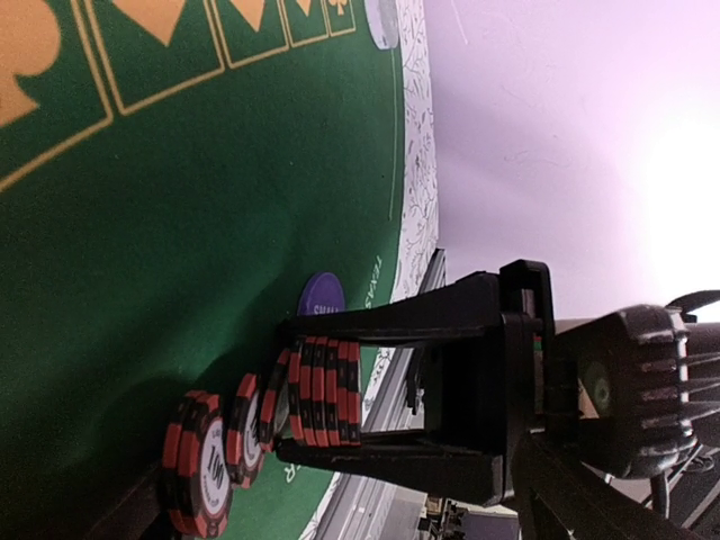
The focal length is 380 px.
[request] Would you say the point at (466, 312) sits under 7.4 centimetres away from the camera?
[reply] no
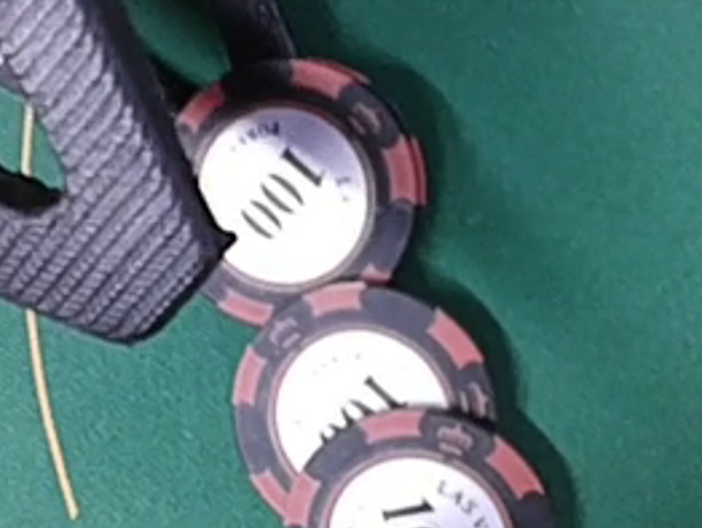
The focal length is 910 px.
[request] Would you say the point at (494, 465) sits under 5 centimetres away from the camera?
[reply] no
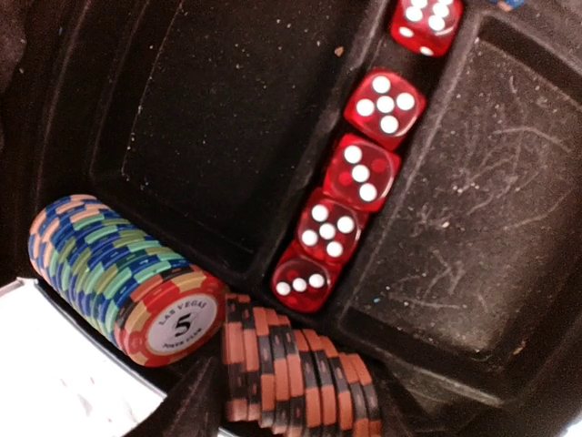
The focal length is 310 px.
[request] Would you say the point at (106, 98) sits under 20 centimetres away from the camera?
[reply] yes
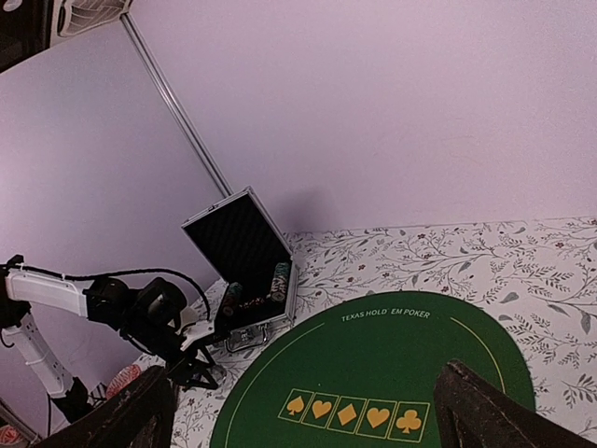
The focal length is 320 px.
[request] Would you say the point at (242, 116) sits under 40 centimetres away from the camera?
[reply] no
